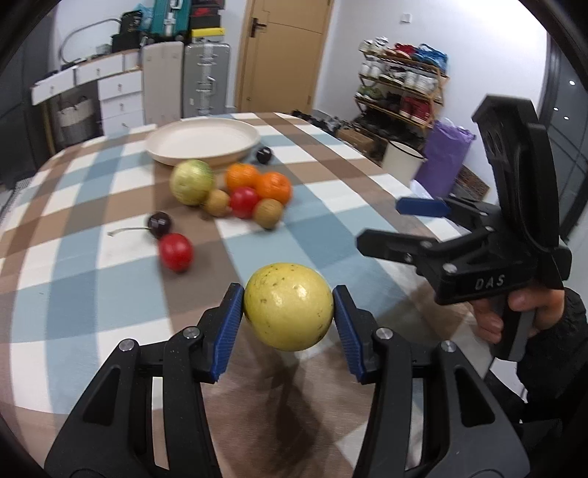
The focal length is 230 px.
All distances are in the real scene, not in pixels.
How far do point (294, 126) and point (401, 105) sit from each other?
1.30 m

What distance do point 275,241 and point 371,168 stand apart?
276mm

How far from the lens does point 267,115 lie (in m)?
0.57

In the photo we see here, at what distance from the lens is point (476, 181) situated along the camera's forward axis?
1.10 metres

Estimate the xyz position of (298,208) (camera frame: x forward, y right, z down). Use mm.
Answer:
(267, 12, -27)

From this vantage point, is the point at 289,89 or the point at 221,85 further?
the point at 289,89

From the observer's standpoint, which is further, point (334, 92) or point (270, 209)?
point (334, 92)

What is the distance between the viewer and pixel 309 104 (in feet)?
8.35

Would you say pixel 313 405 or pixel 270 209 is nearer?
pixel 313 405

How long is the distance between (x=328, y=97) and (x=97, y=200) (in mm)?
2739

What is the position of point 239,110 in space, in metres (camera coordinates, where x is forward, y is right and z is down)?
(2.172, -0.527, -1.309)

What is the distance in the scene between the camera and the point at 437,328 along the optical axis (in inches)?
6.53

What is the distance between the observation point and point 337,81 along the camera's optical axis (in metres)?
2.13

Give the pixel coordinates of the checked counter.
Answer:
(72, 286)

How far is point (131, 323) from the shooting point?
132 millimetres

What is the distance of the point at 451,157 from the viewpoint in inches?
42.06

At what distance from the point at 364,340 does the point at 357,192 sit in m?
0.27

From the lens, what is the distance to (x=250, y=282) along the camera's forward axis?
11.3cm

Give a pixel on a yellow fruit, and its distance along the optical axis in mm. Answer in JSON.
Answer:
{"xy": [289, 306], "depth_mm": 97}
